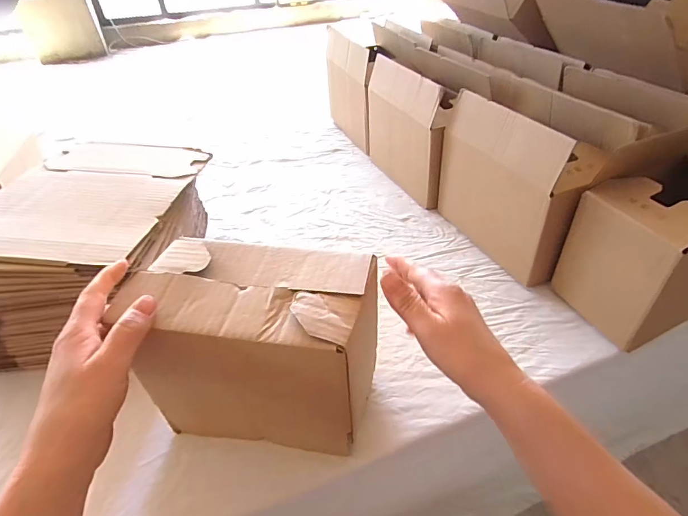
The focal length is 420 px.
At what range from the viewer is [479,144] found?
1.967 feet

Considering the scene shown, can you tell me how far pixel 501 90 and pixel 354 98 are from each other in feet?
1.111

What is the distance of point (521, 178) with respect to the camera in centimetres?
53.1

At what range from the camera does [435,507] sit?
2.127 ft

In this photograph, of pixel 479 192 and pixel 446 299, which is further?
pixel 479 192

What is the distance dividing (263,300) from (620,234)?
405 millimetres

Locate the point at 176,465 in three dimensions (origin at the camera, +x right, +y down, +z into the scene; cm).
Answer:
(-16.4, 20.3, 42.3)

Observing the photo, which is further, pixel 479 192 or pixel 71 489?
pixel 479 192

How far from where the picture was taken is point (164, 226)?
53.8 cm

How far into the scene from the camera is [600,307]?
0.519 meters

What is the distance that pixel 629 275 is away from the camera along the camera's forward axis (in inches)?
18.39

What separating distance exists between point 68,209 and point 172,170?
14.5 cm

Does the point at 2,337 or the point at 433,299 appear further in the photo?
the point at 2,337

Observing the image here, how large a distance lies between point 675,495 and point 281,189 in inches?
45.49

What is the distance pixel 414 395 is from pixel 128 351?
301mm

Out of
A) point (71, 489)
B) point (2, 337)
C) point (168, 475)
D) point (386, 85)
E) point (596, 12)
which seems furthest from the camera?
point (386, 85)

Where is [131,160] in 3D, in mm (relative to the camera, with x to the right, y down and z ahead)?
(-324, -149, 650)

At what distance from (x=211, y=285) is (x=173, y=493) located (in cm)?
21.5

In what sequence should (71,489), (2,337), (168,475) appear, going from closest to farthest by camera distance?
(71,489) < (168,475) < (2,337)

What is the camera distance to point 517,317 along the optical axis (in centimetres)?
56.4

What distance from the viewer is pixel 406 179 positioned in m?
0.805

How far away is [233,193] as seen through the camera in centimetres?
83.7

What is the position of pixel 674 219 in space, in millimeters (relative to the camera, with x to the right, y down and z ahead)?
(350, -41, 429)
